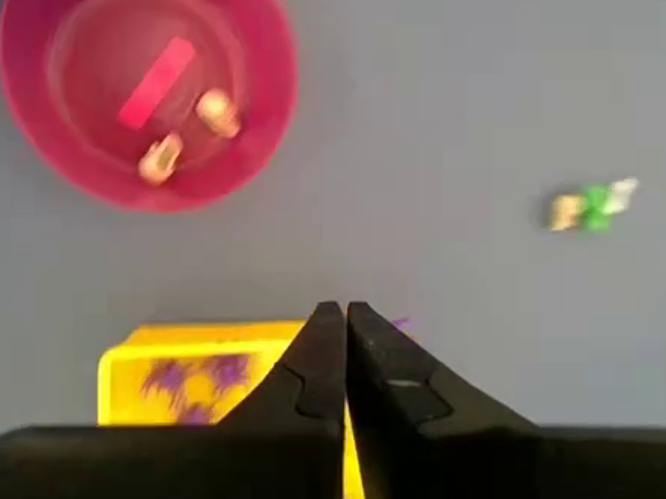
Give me the range from the camera to the yellow basket at (206, 379). (in cm) Format: JSON
=> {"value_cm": 27.3}
What's the straight distance from the yellow basket at (206, 379) over to the pink bowl at (146, 81) in cm? Format: JSON
=> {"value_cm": 16.2}
I'd like the distance from the camera to the surface at (573, 63). (in cm) Format: JSON
=> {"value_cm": 32.8}
Give me the range from the camera to the pink bowl at (146, 81). (in cm) Format: JSON
=> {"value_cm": 22.8}
Do you think the surface at (170, 45) or the surface at (308, 131) is closer to the camera? Format: JSON
=> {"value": "surface at (170, 45)"}
Can you tell how far the surface at (645, 193) is from the camera in cm? Format: JSON
=> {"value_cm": 38.0}
